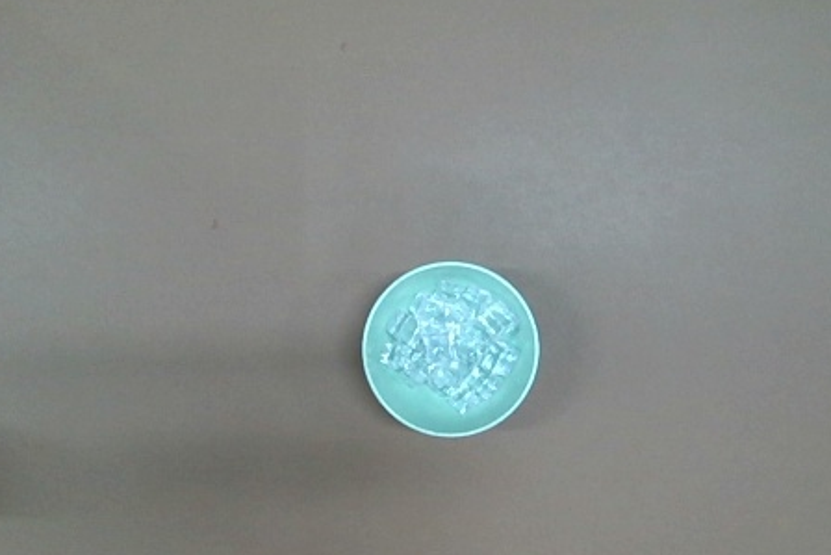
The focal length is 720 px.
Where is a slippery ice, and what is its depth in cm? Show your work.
Position in the image: (447, 344)
Endpoints: (406, 308), (509, 374)
Span in pixels = sqrt((509 - 406)^2 + (374 - 308)^2) = 122 px
Real span ≈ 9.7 cm
Depth = focal length * real span / span in pixels = 720 * 9.7 / 122 = 57.2 cm
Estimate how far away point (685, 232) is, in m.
0.588
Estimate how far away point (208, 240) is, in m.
0.588
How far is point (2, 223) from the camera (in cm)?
58.5
